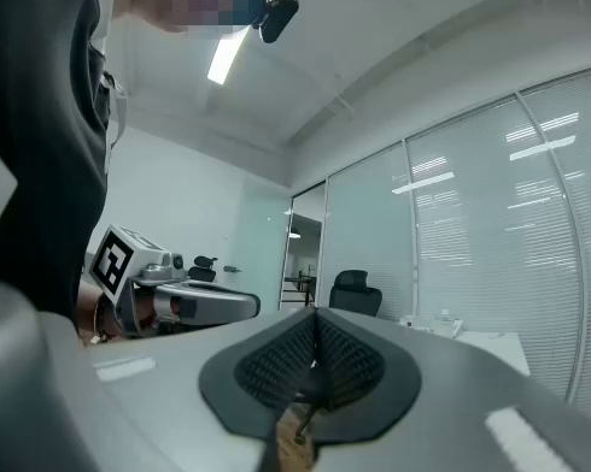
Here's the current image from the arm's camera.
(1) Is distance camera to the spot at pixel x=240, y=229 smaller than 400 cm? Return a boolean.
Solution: true
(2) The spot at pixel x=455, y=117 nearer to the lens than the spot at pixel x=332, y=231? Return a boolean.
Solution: true
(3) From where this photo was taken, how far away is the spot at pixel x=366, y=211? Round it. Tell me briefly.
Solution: Approximately 166 cm.
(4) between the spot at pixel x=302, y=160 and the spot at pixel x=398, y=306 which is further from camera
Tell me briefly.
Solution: The spot at pixel x=302, y=160, it's more distant.
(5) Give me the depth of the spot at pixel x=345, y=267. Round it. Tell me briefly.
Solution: About 176 cm from the camera.
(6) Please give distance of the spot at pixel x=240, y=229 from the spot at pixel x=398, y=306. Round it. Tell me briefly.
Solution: That's roughly 214 cm.
